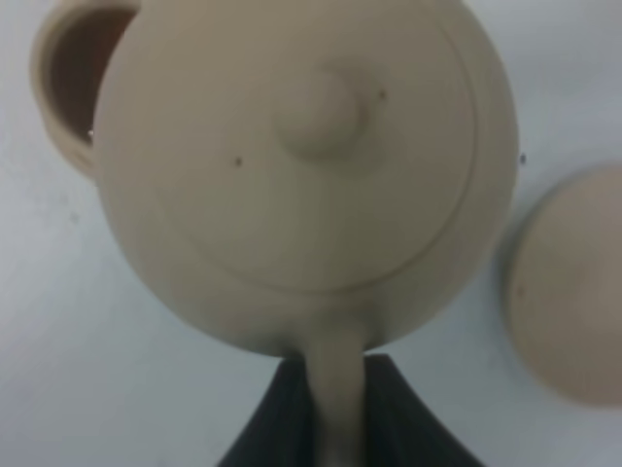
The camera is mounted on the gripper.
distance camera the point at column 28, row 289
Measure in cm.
23.4
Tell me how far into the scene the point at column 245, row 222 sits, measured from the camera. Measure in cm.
11.9
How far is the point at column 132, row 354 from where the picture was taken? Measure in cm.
24.2
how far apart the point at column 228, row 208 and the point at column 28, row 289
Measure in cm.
15.1
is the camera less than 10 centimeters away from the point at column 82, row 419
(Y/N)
N.
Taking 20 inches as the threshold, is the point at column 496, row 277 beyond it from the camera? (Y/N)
N.
